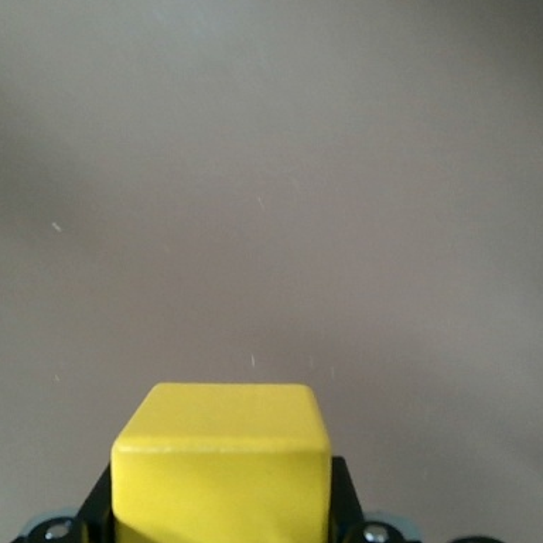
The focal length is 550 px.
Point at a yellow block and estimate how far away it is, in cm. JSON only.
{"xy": [224, 467], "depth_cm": 12.4}
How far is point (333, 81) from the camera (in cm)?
45.9
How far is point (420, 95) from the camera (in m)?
0.45
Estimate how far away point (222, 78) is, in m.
0.47
